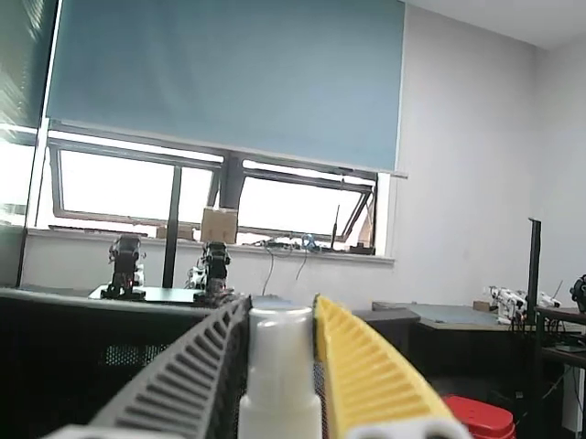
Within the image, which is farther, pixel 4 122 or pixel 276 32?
pixel 276 32

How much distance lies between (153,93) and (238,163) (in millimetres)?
570

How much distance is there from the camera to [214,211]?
2178mm

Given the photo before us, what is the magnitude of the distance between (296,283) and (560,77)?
7.636 ft

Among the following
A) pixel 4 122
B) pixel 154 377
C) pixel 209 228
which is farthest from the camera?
pixel 209 228

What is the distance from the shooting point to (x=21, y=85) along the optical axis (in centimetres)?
174.5

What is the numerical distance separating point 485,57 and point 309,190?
1.571 metres

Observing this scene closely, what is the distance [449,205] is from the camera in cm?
269.5

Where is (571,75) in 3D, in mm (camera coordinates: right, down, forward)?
(1871, -981, 2782)

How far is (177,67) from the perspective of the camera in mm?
2171

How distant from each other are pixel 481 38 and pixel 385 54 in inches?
31.03

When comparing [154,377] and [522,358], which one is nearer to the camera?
[154,377]

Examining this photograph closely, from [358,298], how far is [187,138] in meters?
1.324

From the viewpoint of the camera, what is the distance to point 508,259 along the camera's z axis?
2.801 m

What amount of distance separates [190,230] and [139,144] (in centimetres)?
53.1

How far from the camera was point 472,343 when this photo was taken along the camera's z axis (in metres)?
2.387

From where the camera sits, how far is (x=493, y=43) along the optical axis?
9.442 feet

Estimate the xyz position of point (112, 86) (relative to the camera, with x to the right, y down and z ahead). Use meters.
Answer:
(-0.907, -0.671, 2.071)

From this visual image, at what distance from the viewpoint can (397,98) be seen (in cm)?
259.6

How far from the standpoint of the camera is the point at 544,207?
111.82 inches

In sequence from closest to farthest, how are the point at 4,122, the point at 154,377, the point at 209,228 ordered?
the point at 154,377
the point at 4,122
the point at 209,228

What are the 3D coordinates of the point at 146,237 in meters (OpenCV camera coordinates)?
(-0.764, 0.085, 2.139)

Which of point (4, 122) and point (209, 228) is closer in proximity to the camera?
point (4, 122)
